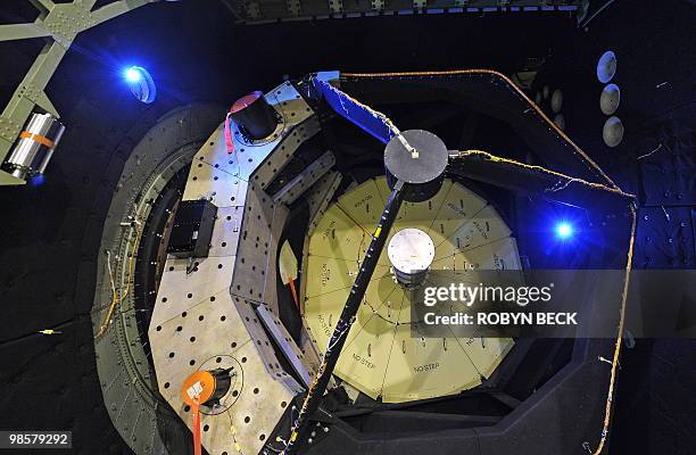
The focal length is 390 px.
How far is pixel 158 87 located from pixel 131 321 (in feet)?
5.60

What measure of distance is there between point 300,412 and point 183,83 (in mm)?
2648

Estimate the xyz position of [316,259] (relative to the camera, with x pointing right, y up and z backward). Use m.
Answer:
(-0.33, -0.34, -4.04)

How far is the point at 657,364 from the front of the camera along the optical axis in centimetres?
235

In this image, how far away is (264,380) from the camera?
229 centimetres

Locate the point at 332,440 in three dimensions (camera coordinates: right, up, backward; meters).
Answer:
(-0.09, -1.19, -2.17)

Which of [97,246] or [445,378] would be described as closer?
[97,246]

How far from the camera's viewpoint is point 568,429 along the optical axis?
2176 millimetres

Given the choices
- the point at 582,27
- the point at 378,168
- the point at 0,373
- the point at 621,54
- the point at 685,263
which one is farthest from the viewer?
the point at 378,168

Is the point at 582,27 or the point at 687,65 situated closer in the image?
the point at 687,65

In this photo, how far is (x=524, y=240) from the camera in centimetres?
392

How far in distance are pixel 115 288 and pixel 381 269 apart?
7.69 feet

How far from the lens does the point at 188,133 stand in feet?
10.8

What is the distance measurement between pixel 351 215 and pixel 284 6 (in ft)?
6.81

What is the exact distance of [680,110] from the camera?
2.35 metres

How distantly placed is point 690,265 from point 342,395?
2.74 meters

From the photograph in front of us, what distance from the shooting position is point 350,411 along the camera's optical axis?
2961 millimetres

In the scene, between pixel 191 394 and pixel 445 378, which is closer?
pixel 191 394

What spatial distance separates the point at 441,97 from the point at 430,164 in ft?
5.55

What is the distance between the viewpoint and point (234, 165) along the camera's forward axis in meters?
3.00

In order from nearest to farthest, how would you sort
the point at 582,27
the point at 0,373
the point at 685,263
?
the point at 0,373 < the point at 685,263 < the point at 582,27

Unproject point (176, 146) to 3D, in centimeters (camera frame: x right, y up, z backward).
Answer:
(-139, 66, -316)

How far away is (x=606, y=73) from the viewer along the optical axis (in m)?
2.88
